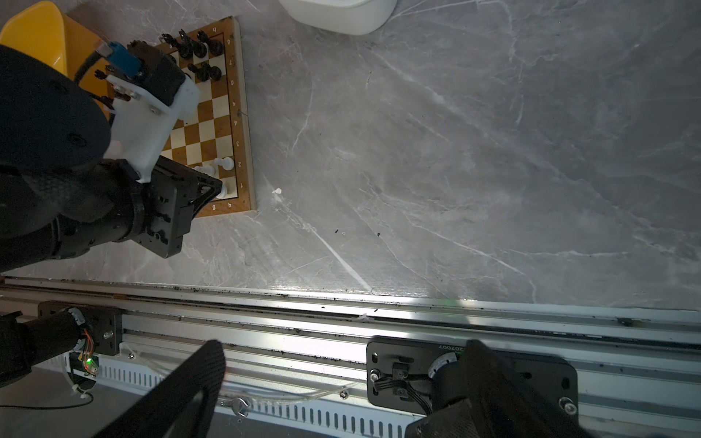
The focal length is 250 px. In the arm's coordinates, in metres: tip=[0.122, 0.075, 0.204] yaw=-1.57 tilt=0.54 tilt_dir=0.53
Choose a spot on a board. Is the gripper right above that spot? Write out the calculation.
Board: pixel (213, 135)
Going straight down, the gripper lands at: (390, 257)
Offset right in the image ≈ -0.231 m
Offset up in the image ≈ 0.145 m
Image right, in the arm's axes = (cos(yaw), sin(yaw)) = (cos(-1.57), sin(-1.57)) = (0.001, -1.000)
Image up, in the arm's axes = (-sin(yaw), cos(yaw)) = (1.000, 0.001)
Move = offset right · image right + offset up · image up = -0.231 · (0.001, -1.000) + 0.145 · (1.000, 0.001) = (0.145, 0.231) m
Target = tip + move = (0.122, 0.075) + (0.145, 0.231) = (0.267, 0.306) m
Distance to move = √(0.145² + 0.231²) = 0.273 m
Lined up (within 0.02 m)? 0.273 ≥ 0.02, so no
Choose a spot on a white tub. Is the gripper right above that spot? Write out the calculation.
White tub: pixel (354, 17)
Going straight down, the gripper lands at: (390, 257)
Offset right in the image ≈ -0.030 m
Offset up in the image ≈ 0.232 m
Image right, in the arm's axes = (cos(yaw), sin(yaw)) = (cos(-1.57), sin(-1.57)) = (0.001, -1.000)
Image up, in the arm's axes = (-sin(yaw), cos(yaw)) = (1.000, 0.001)
Move = offset right · image right + offset up · image up = -0.030 · (0.001, -1.000) + 0.232 · (1.000, 0.001) = (0.232, 0.030) m
Target = tip + move = (0.122, 0.075) + (0.232, 0.030) = (0.354, 0.105) m
Distance to move = √(0.232² + 0.030²) = 0.234 m
Lined up (within 0.02 m)? 0.234 ≥ 0.02, so no
